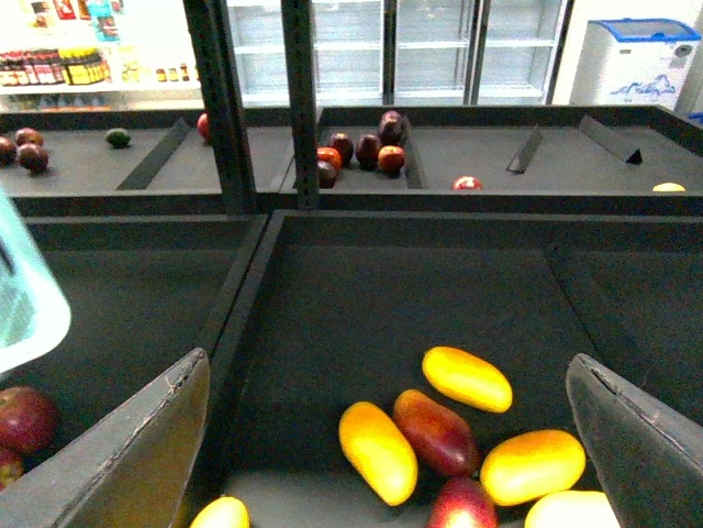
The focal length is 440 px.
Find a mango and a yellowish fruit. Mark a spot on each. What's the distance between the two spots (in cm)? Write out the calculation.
Mango: at (375, 446), depth ≈ 48.5 cm
Yellowish fruit: at (525, 457), depth ≈ 46.3 cm
Difference in the image plane ≈ 15.9 cm
Depth difference = 48.5 - 46.3 = 2.2 cm
Distance = sqrt(difference in the image plane^2 + depth difference^2) = sqrt(15.9^2 + 2.2^2) = 16.1 cm
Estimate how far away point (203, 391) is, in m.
0.096
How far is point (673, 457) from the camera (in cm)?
7.1
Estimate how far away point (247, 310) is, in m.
0.671
